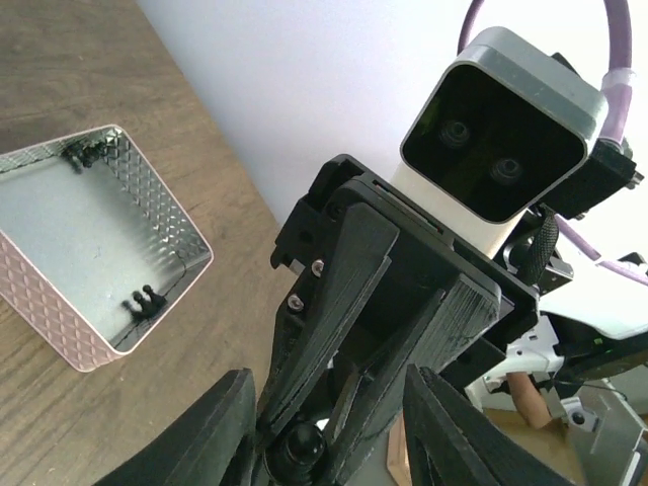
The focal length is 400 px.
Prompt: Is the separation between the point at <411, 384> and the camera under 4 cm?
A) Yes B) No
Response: B

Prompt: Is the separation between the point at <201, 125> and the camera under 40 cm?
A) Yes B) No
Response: B

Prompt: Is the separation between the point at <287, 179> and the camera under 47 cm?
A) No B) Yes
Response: A

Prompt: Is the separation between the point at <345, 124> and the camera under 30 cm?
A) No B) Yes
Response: A

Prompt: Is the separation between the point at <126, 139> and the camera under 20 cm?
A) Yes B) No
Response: B

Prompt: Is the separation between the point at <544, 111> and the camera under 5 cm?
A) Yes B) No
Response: B

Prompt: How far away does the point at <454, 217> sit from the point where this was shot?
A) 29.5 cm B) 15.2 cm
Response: B

